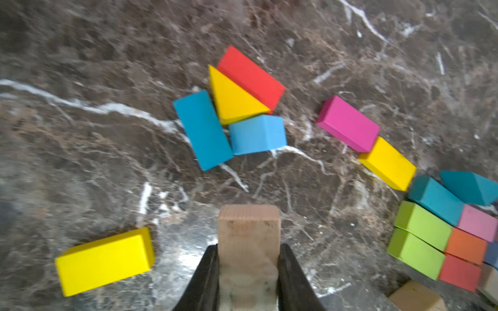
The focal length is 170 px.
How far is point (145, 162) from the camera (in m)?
0.15
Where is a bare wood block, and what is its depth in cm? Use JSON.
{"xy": [247, 229], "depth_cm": 7.9}
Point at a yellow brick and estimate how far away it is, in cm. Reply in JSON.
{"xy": [105, 261], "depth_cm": 13.5}
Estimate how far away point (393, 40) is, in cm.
20.1
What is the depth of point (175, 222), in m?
0.16
